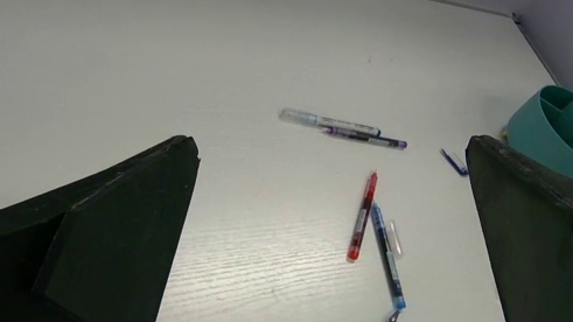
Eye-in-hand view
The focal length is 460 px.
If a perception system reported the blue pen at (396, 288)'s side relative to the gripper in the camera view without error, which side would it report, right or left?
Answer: Right.
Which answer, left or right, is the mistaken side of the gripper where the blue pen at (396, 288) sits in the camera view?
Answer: Left.
